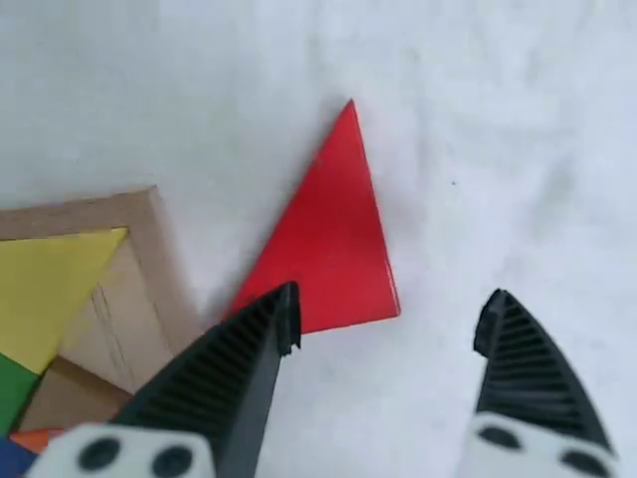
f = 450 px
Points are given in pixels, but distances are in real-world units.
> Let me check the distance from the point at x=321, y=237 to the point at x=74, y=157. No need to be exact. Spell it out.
Three inches.
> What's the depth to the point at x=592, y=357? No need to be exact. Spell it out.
Six inches.
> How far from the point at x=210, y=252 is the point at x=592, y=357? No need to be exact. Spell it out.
Five inches.
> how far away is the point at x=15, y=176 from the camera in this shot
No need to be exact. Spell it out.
Six inches.
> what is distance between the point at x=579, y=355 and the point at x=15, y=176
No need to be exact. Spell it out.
Eight inches.
